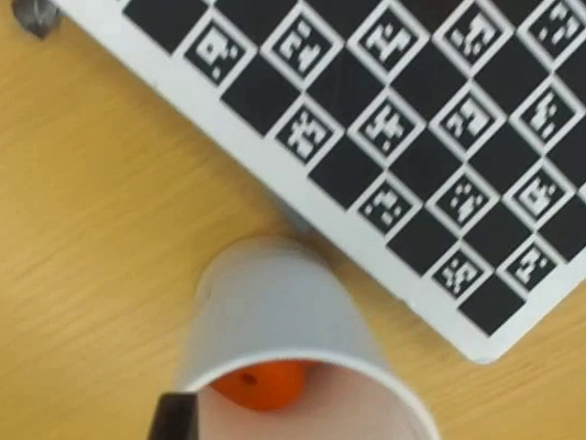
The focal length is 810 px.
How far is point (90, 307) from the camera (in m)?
0.32
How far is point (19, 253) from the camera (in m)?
0.31
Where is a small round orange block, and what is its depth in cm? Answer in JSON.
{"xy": [263, 386], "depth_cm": 31.8}
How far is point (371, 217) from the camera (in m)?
0.29
